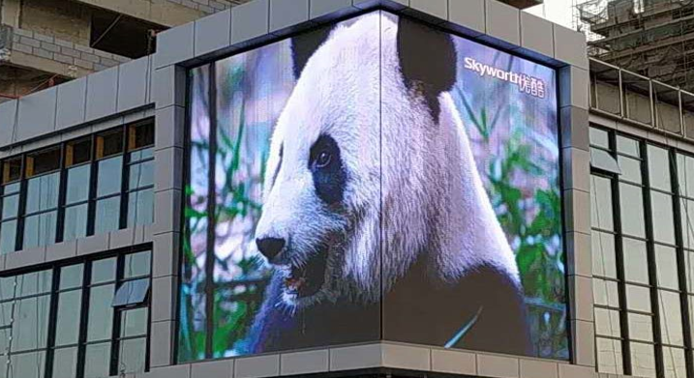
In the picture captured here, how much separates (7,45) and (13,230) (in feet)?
24.7

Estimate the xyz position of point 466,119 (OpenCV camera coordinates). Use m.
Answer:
(2.78, -1.62, 28.96)

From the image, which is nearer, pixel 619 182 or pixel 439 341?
pixel 439 341

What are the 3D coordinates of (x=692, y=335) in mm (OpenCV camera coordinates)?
(9679, 4122, 34723)

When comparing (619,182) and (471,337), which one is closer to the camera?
(471,337)

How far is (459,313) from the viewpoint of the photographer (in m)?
27.7

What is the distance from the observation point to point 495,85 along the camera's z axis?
98.1ft

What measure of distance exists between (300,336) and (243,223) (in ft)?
11.1

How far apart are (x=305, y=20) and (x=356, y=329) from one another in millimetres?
7373

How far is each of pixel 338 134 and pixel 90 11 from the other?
19925 millimetres

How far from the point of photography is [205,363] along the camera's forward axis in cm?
2888

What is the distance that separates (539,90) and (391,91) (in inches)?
203

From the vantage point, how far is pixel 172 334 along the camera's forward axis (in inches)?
1182

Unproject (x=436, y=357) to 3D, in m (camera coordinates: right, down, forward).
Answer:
(1.91, 3.61, 26.63)

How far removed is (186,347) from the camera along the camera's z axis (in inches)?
1172

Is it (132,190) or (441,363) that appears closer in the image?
(441,363)

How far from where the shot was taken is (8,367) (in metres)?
35.3

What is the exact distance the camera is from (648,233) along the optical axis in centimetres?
3445

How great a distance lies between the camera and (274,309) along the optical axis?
27958 millimetres

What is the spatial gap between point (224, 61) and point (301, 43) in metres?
2.55

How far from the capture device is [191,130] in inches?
1228
